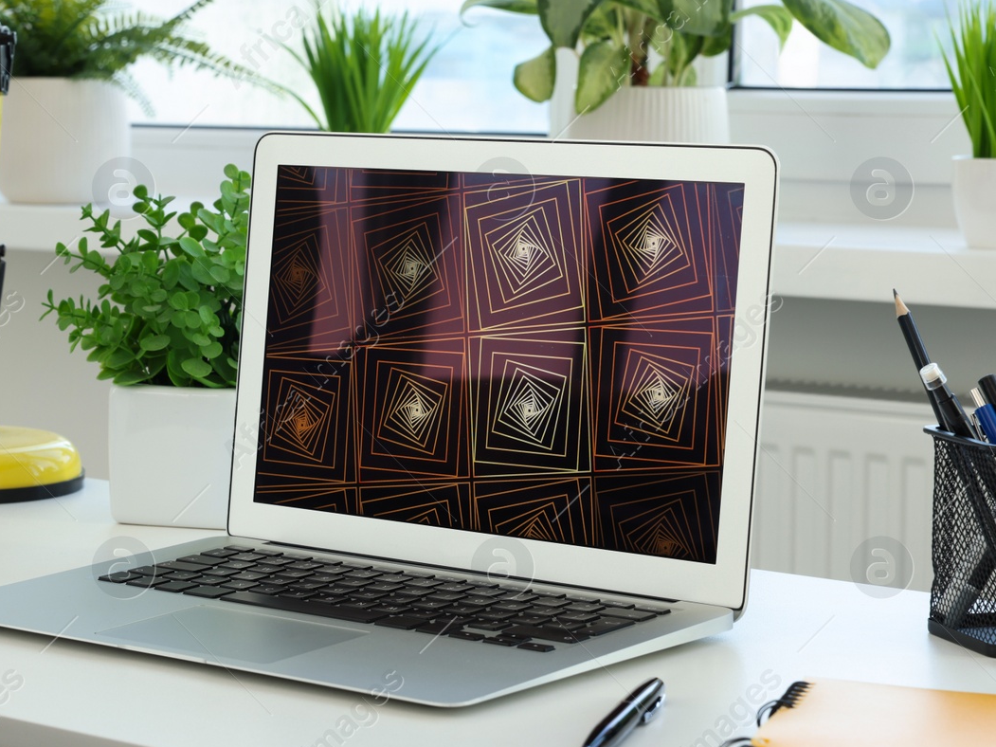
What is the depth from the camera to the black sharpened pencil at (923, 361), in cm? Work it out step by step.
Opposite edges: (893, 291), (950, 429)
Actual size across the line of sight ≈ 8.4 cm
Size in pixels = √((950 − 893)² + (429 − 291)²) = 149 px
Focal length ≈ 1420 px
Depth = focal length × actual size / size in pixels = 1420 × 8.4 / 149 = 80.1 cm
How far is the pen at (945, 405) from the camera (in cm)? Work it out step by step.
Opposite edges: (927, 364), (971, 438)
Actual size across the line of sight ≈ 4.8 cm
Size in pixels = √((971 − 927)² + (438 − 364)²) = 86 px
Depth = focal length × actual size / size in pixels = 1420 × 4.8 / 86 = 79.3 cm
